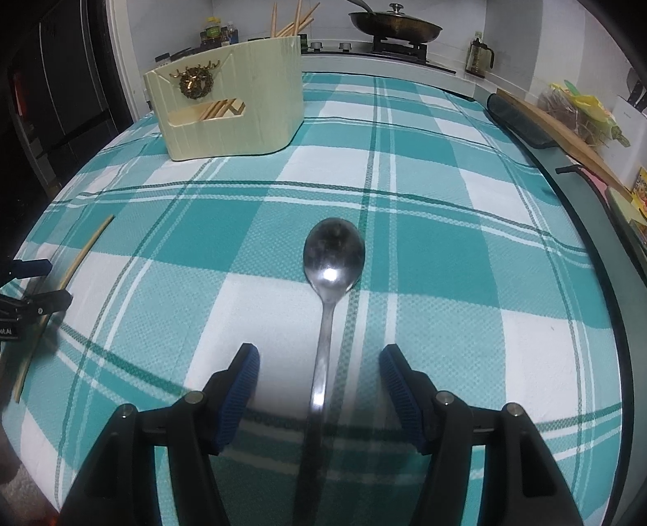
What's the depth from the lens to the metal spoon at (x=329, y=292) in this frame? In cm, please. About 13.6 cm.
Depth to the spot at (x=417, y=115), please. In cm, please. Maybe 33.3 cm.
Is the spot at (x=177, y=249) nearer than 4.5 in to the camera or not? No.
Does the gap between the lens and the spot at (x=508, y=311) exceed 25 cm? No.
